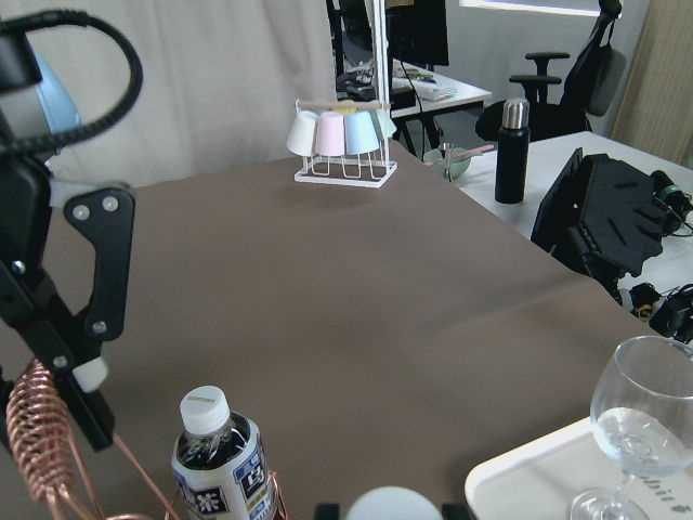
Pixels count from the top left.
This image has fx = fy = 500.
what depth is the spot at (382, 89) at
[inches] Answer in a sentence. Along the camera's viewing axis, the spot at (382, 89) is 53.0 inches out.
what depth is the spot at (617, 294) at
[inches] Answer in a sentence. Along the camera's viewing axis, the spot at (617, 294) is 33.1 inches out.
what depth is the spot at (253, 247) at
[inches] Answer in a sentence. Along the camera's viewing axis, the spot at (253, 247) is 37.8 inches out.
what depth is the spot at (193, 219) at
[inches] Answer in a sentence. Along the camera's viewing axis, the spot at (193, 219) is 43.3 inches out.
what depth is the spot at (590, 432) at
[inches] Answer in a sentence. Along the camera's viewing axis, the spot at (590, 432) is 21.0 inches out.
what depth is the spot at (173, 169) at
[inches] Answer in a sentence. Along the camera's viewing axis, the spot at (173, 169) is 73.8 inches out.
